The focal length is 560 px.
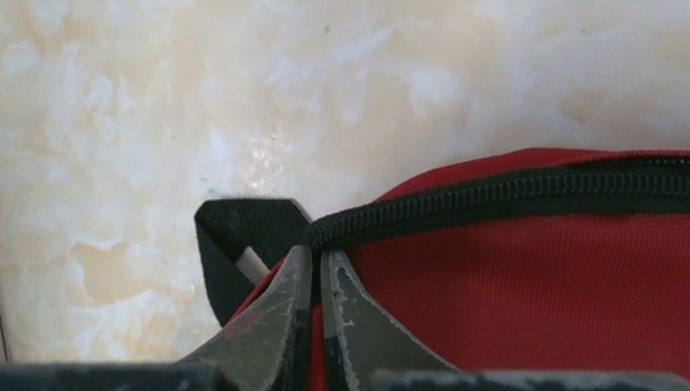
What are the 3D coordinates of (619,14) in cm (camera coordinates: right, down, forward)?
(8.9, -5.9, 18.1)

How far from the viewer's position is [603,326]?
0.181 meters

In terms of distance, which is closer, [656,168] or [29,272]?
[656,168]

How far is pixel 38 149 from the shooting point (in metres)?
0.256

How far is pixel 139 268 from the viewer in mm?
244

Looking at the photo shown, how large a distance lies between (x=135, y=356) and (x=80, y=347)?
3.0 centimetres

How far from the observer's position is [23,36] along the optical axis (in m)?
0.255

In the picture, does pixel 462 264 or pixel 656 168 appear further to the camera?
pixel 462 264

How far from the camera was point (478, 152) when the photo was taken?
198 millimetres

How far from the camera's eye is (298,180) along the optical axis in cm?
21.9

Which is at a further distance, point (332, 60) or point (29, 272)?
point (29, 272)

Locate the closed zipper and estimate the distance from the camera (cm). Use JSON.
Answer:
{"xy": [614, 181], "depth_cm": 16.3}

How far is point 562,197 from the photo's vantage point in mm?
166

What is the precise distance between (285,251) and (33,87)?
0.481 ft

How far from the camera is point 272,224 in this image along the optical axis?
0.221 meters

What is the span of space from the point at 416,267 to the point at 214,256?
8.6cm

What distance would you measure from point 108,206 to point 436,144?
14.7 cm

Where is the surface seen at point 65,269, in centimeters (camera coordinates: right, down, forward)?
(-12.9, 3.4, 25.6)
